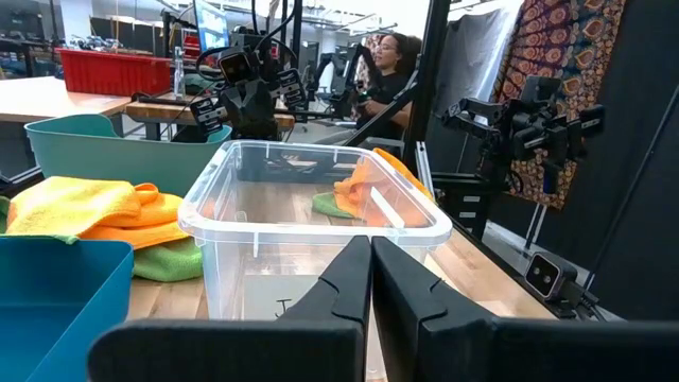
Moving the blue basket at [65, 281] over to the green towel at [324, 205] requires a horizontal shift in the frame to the right.
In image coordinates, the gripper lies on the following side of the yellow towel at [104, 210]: right.
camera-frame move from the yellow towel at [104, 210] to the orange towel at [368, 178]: 30 centimeters to the right, 4 centimeters up and 5 centimeters forward
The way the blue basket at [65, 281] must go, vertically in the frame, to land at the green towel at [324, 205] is up.
